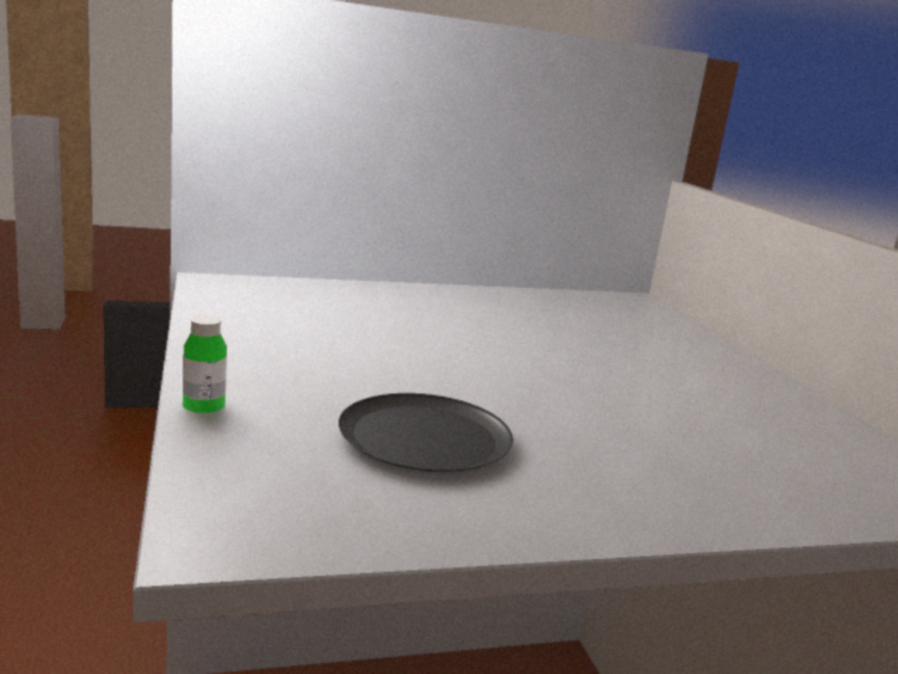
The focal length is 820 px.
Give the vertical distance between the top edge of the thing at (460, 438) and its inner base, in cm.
1 cm

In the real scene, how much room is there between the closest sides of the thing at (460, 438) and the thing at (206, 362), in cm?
12 cm

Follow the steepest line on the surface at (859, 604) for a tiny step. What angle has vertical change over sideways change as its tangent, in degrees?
90 deg

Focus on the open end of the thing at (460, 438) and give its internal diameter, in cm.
18 cm

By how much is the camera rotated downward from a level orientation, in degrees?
18 deg

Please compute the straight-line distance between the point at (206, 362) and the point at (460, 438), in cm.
27 cm

